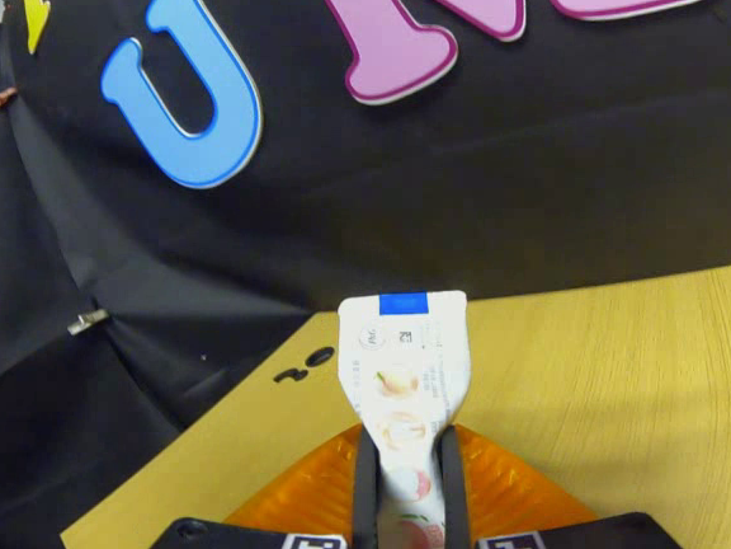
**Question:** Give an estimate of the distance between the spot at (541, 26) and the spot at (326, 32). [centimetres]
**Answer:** approximately 19.8 centimetres

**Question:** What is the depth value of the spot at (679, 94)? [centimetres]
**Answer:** approximately 22.8 centimetres

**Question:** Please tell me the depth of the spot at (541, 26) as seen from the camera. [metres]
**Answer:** approximately 0.246 metres

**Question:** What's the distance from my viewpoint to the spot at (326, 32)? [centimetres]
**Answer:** approximately 32.5 centimetres

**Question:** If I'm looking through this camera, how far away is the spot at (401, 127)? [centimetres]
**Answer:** approximately 37.7 centimetres

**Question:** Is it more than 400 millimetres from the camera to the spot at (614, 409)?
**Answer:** no

